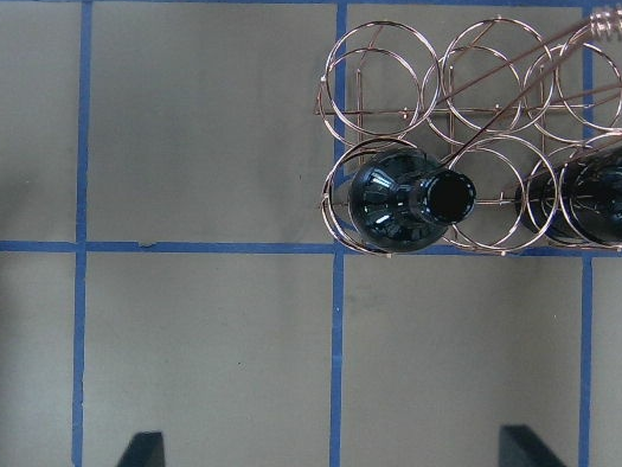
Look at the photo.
Figure out the depth difference between the basket at <474, 85> and the closer pixel <564, 204>
Measure in metres.
0.111 m.

distance from camera to pixel <102, 139> (metres)?
0.515 m.

Give an estimate of the distance between the basket at <474, 85> and pixel <171, 219>. Measure in metres.
0.317 m.

How far is pixel <188, 161> from me, looking through this camera (metres)?
0.518 m.

Looking at this photo, what's the depth of pixel <171, 82> (metres)?
0.518 m.

What distance separates pixel <289, 132> from the camera (metres)?
0.523 m.

From where this photo was taken, how far away is pixel <171, 219> (metres)?
0.517 m.

